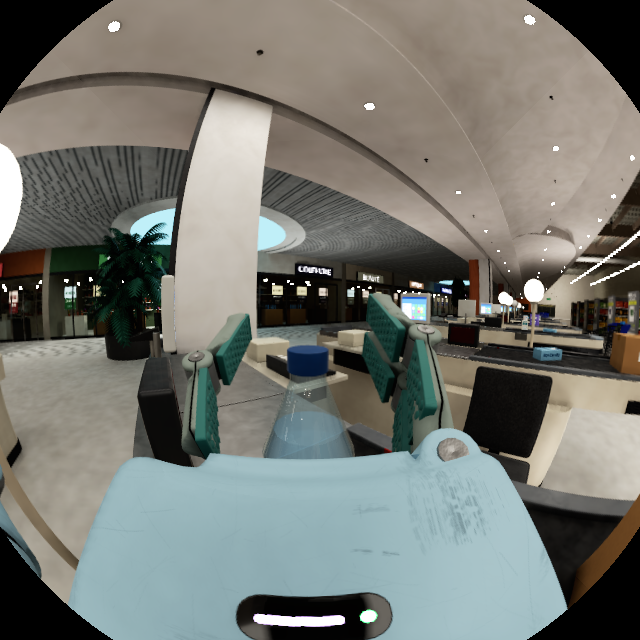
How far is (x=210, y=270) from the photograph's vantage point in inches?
57.12

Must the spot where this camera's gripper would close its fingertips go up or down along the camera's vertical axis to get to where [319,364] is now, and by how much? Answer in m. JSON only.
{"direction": "down", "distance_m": 0.021}

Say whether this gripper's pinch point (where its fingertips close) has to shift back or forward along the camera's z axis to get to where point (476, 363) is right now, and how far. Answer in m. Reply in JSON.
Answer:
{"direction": "forward", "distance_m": 1.087}

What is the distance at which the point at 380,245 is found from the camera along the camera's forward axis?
29.143 ft

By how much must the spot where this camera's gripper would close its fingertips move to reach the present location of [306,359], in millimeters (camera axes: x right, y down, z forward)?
(-2, 17, 25)

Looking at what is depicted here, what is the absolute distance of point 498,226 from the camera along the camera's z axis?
4092 mm

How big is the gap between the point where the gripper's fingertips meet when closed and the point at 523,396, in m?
1.198

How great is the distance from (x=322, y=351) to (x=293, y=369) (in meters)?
0.024

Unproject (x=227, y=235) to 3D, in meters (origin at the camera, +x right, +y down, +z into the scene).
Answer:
(-0.672, -0.614, 1.501)

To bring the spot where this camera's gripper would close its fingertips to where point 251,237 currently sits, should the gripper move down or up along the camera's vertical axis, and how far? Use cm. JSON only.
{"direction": "up", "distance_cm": 63.8}

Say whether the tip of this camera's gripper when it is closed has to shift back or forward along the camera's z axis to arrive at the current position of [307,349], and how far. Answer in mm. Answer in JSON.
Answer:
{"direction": "forward", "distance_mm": 37}

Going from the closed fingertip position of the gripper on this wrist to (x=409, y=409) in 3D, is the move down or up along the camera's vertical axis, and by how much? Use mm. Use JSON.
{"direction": "down", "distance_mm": 20}

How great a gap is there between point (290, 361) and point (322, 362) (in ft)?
0.074

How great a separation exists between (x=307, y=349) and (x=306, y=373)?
19 millimetres

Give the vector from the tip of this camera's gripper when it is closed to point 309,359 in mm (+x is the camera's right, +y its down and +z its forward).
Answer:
(0, 17, 24)

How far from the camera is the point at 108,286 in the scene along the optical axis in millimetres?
3505

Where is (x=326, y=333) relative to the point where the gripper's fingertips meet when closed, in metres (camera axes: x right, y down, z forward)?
(0.074, 0.130, 2.253)

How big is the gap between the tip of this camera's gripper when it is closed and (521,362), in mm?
1504

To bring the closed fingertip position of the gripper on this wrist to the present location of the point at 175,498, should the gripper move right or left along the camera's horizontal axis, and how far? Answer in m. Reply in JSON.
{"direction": "left", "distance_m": 0.017}

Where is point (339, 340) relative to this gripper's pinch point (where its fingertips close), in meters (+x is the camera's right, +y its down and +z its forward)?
(0.163, 0.154, 1.703)
